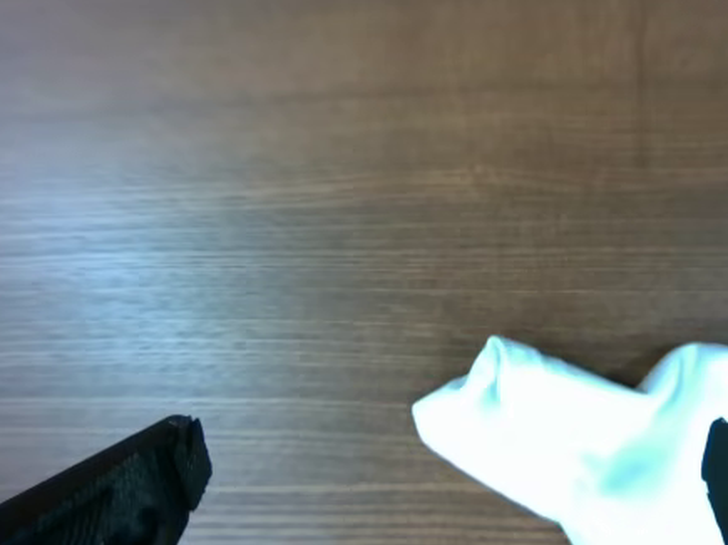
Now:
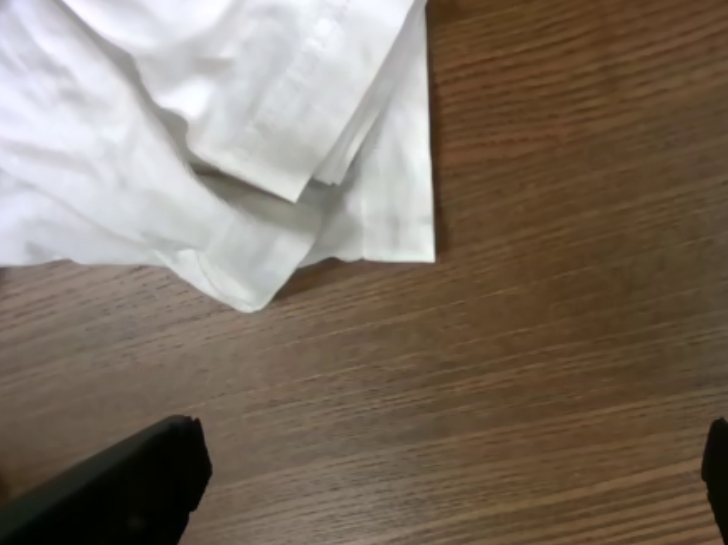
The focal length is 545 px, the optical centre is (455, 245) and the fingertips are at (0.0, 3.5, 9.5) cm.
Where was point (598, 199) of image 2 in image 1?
[614, 240]
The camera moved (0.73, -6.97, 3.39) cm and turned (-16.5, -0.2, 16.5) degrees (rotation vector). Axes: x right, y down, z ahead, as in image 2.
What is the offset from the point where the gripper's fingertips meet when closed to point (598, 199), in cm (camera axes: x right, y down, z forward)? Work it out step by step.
Same point in image 1: (614, 240)
Lens distortion: small
Without the rotation = (614, 240) rotated by (16.5, 0.2, -16.5) degrees = (593, 31)
Shift in y = 31 - 199 = -168 px
Pixels from centre = 31 - 245 = -214 px
Depth = (focal length × move down - pixels from centre × move ahead) / shift = (545 × (-6.97) - (-214) × 3.39) / (-168) = (-3798.65 - (-725.46)) / (-168) = -3073.19 / (-168) = 18.3 cm
Right of the camera = (x - centre x) × depth / focal length = (598 - 455) × 18.3 / 545 = 4.8 cm
Down from the camera = (y - centre y) × depth / focal length = (199 - 245) × 18.3 / 545 = -1.5 cm
From the fingertips = (right, down, depth) - fingertips = (4.8, -1.5, 18.3) - (0.0, 3.5, 9.5) = (4.8, -5.0, 8.8) cm
If I closed now, would that point be between the fingertips? no
